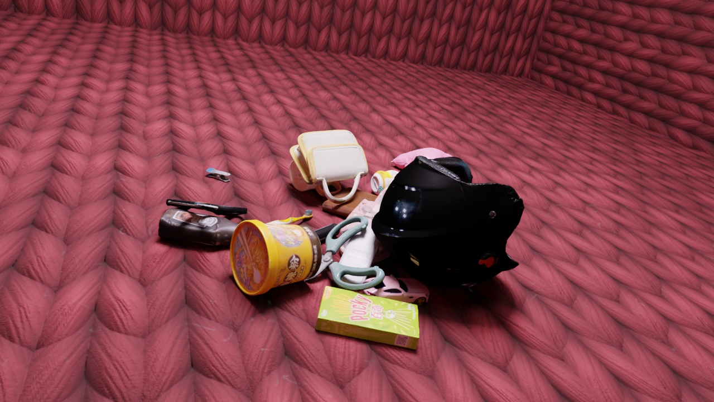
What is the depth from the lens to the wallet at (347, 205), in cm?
115.8
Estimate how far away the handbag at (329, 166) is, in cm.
115.3
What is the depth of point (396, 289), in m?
0.860
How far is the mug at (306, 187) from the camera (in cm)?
121.3
